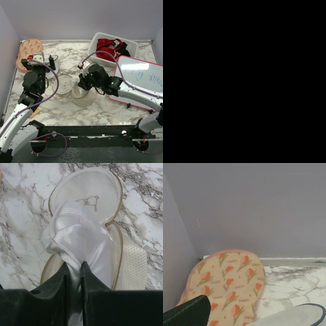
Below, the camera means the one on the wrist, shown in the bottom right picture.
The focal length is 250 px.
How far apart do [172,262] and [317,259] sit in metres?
0.372

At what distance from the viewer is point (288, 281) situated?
2.062 ft

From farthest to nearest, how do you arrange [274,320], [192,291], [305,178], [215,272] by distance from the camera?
[215,272] → [192,291] → [305,178] → [274,320]

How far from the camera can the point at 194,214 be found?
2.308 feet

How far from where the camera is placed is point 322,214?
60.8 cm

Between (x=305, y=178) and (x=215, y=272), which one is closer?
(x=305, y=178)

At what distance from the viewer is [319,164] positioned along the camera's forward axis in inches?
21.22

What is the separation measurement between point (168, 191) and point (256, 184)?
8.44 inches

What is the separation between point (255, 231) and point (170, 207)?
21.3cm

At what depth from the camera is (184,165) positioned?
2.055 feet

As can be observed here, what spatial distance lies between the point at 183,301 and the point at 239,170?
0.321m

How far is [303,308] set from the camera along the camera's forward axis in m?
0.496

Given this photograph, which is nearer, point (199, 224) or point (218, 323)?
point (218, 323)

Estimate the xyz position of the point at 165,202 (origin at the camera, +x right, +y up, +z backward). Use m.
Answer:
(-0.179, 0.096, -0.655)

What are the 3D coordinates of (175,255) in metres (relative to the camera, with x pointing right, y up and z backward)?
(-0.168, -0.031, -0.677)

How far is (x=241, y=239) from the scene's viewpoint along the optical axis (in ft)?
2.350

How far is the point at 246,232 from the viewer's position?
0.697m

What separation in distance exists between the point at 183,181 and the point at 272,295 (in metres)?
0.342

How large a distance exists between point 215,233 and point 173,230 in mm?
104

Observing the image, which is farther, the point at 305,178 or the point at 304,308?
the point at 305,178

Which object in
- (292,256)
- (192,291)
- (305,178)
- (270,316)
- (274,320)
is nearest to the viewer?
(274,320)

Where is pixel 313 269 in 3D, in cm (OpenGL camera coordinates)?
(18.2, -6.5, -64.7)

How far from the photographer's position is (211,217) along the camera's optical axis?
695 mm
